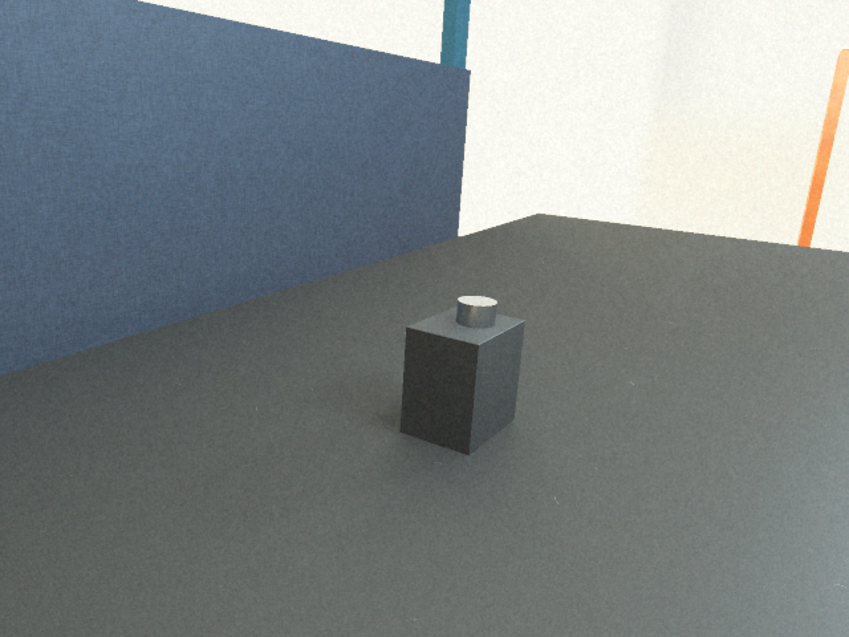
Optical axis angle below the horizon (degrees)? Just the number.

17

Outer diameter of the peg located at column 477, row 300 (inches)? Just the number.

1.0

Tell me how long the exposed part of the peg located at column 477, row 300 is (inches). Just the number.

0.6

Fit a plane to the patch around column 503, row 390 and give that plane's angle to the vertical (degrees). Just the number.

0

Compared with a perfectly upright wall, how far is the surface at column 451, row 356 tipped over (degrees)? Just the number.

0

